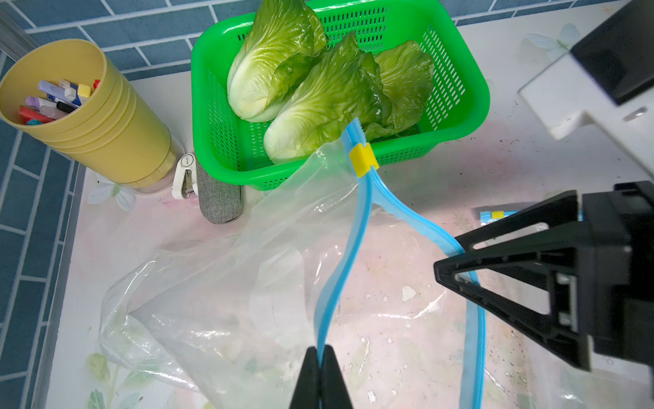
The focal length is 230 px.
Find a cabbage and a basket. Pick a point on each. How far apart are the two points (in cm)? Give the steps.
Cabbage: at (339, 94), depth ≈ 24.4 cm
Basket: at (387, 21), depth ≈ 37.4 cm
Offset across the image ≈ 19.8 cm
Depth offset = 37.4 - 24.4 = 13.0 cm
Straight-line distance = √(offset across the image² + depth offset²) = √(19.8² + 13.0²) = 23.7 cm
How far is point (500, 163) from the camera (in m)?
0.366
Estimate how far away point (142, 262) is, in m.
0.339
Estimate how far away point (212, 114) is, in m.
0.315
